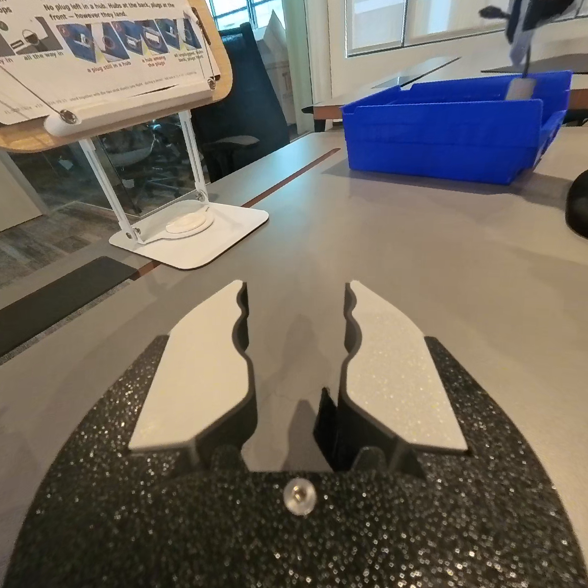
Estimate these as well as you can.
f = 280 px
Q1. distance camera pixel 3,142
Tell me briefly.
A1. Seen from the camera, pixel 3,142 lies at a depth of 24.9 cm.

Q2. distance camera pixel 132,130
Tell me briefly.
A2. Seen from the camera, pixel 132,130 lies at a depth of 270.2 cm.

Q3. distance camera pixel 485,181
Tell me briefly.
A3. Seen from the camera, pixel 485,181 lies at a depth of 41.0 cm.

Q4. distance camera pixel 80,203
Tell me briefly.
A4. Seen from the camera, pixel 80,203 lies at a depth of 305.6 cm.

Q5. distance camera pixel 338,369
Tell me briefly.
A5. Seen from the camera, pixel 338,369 lies at a depth of 20.7 cm.

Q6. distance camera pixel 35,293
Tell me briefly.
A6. Seen from the camera, pixel 35,293 lies at a depth of 35.9 cm.

